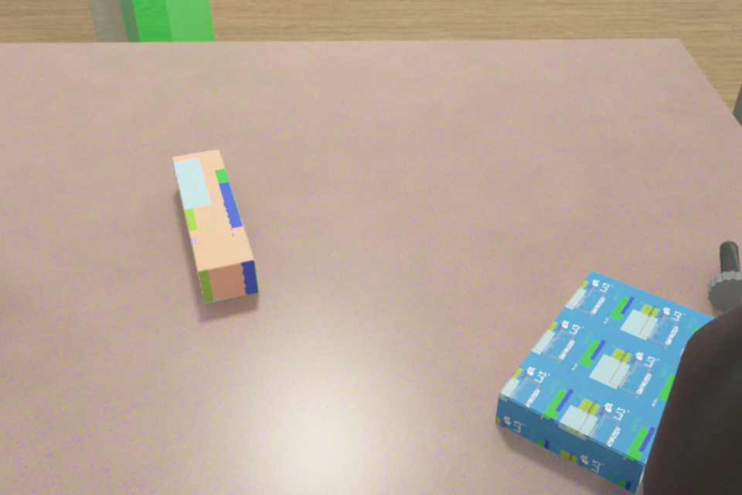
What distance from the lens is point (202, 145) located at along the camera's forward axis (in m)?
0.910

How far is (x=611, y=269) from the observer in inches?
28.65

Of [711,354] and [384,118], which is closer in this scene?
[711,354]

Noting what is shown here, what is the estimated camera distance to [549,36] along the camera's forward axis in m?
2.763

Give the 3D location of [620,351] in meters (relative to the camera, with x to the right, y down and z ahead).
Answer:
(0.190, 0.079, 0.601)

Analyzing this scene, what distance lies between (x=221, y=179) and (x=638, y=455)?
465mm

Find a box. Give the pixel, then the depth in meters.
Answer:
(215, 227), 0.721 meters

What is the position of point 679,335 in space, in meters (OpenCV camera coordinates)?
(0.240, 0.068, 0.614)

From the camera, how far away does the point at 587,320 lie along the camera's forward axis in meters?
0.628

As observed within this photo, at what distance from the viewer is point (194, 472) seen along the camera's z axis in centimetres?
55.9

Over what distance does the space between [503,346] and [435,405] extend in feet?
0.285

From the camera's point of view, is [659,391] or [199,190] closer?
[659,391]

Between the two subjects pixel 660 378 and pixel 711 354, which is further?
pixel 660 378

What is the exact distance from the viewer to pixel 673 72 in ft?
3.416

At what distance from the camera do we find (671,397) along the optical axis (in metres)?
0.330

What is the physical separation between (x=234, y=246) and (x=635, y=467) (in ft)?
1.227

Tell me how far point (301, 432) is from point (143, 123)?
51.5 centimetres

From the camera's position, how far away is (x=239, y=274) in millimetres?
689
